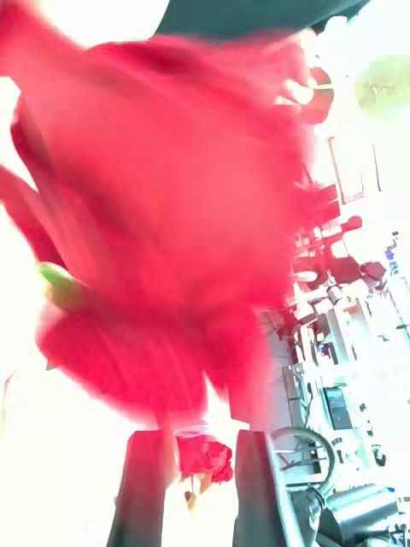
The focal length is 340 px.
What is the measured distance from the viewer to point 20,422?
0.415m

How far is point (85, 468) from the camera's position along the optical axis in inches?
19.03

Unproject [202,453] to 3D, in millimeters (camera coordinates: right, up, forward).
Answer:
(0, -344, 636)

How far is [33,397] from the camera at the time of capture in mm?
444

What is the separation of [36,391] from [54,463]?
97 mm

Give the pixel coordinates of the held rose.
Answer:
[163,232]

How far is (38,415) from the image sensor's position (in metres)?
0.441

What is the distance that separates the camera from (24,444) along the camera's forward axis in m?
0.413

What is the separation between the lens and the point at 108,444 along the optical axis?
0.537 metres

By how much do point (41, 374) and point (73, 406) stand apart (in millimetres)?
74

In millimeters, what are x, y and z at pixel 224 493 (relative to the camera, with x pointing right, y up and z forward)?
(46, -482, 726)

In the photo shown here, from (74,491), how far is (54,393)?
0.440ft

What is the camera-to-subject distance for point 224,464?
694 millimetres

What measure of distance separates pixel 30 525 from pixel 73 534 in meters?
0.071

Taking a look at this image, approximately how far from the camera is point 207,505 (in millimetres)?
703
